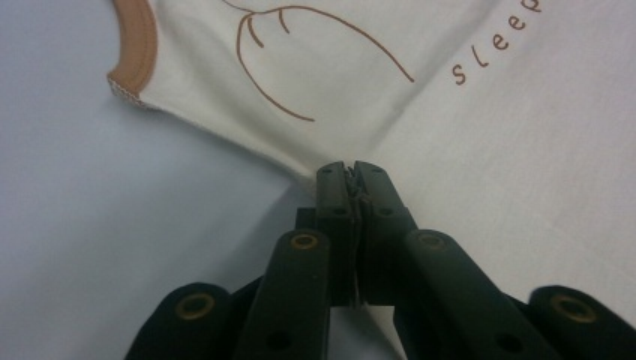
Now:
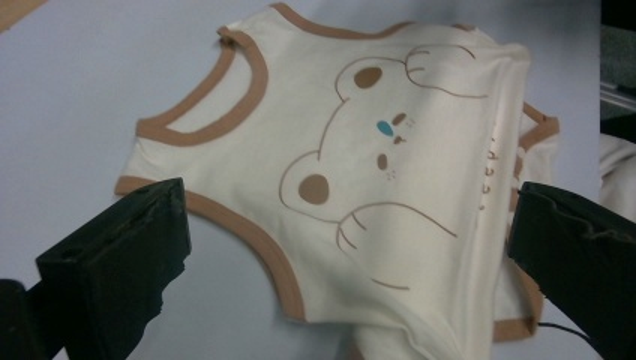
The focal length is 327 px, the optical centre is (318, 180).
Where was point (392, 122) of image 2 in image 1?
out of view
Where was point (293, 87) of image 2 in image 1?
out of view
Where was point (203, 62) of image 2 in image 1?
out of view
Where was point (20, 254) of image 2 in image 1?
[60, 151]
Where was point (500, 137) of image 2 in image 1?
out of view
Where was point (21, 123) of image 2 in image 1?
out of view
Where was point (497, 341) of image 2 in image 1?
out of view
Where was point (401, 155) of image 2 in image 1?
out of view
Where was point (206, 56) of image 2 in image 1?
out of view
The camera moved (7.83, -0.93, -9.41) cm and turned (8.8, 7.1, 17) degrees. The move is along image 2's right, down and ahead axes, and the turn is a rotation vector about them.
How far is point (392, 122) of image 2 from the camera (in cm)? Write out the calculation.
Same point in image 1: out of view, so can't triangulate
Depth by eye: about 24.8 cm
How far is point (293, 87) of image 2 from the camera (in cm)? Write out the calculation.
Same point in image 1: out of view, so can't triangulate
Depth by eye: about 26.4 cm
